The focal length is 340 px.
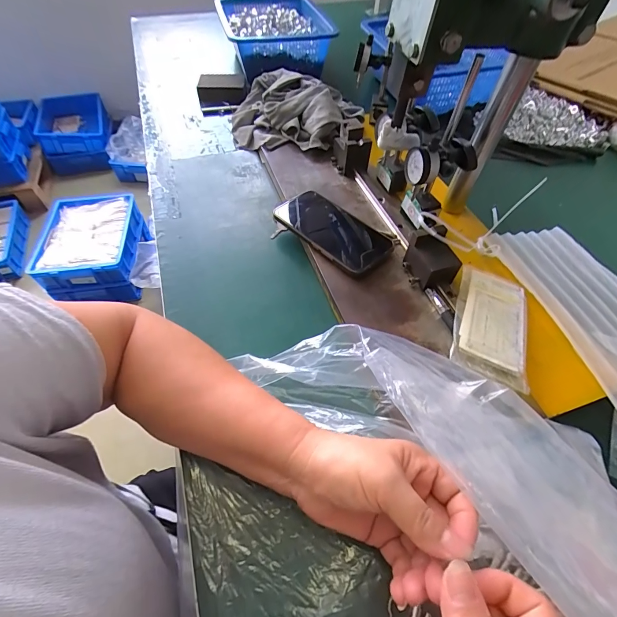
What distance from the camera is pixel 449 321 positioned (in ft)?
1.198

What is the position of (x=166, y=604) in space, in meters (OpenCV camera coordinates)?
(-0.098, 0.204, 0.234)

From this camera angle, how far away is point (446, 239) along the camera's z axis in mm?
398

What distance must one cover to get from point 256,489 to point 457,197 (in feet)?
1.424

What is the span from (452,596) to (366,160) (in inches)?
20.02

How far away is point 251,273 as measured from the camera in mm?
448

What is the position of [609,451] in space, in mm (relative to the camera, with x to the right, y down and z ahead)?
(263, 125, 298)

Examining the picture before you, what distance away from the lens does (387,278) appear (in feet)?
1.357

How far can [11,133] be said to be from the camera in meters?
1.861

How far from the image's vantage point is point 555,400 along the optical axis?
325mm

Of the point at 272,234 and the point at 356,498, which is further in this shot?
the point at 272,234

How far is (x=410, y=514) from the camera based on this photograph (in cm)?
20.9

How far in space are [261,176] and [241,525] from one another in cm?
48.9

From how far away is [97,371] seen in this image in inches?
10.07

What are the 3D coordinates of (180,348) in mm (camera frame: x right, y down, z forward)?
(-112, 35, 296)

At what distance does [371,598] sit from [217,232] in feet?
1.427

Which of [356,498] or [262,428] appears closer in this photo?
[356,498]

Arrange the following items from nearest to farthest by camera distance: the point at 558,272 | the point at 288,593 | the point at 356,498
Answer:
the point at 356,498, the point at 288,593, the point at 558,272

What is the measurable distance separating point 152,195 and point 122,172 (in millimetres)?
1594

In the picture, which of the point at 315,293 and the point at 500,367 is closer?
the point at 500,367

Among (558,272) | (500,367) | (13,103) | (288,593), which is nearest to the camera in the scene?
(288,593)

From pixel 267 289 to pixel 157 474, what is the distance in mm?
330

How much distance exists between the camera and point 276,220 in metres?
0.490
